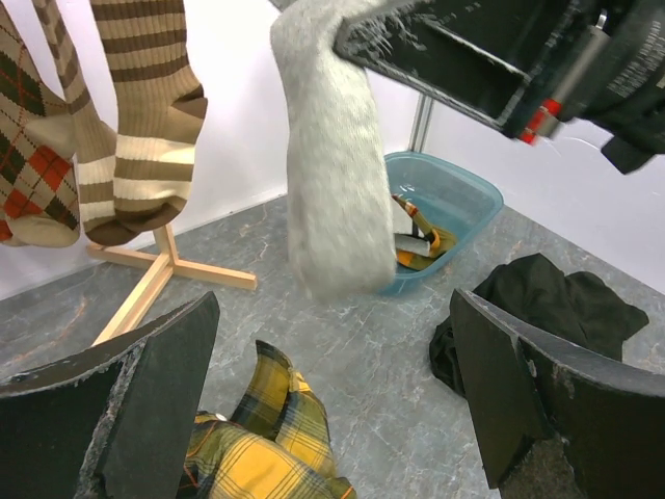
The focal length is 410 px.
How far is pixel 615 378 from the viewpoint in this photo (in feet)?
0.229

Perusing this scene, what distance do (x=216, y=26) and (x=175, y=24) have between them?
313mm

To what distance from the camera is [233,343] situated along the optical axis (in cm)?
54.3

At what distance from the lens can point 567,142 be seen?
76.0cm

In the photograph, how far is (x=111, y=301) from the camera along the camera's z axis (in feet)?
1.889

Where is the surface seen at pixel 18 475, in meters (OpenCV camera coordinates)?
(-0.048, 0.033, 0.060)

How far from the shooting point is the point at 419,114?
0.981 metres

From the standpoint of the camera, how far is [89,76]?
20.23 inches

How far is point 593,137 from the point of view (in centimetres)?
72.3

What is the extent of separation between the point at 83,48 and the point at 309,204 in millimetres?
502

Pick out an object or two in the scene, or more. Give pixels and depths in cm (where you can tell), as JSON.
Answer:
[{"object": "floor", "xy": [335, 301]}, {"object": "grey sock", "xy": [333, 177], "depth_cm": 16.0}]

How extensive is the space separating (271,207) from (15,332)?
1.420 feet

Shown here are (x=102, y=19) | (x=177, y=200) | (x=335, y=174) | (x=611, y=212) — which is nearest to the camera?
(x=335, y=174)

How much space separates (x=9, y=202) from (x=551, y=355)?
50.1 cm

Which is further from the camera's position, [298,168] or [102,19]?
[102,19]

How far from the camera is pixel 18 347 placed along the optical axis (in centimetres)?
50.9

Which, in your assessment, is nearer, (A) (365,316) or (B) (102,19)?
(B) (102,19)

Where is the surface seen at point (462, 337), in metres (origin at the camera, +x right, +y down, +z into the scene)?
(0.041, 0.028, 0.134)
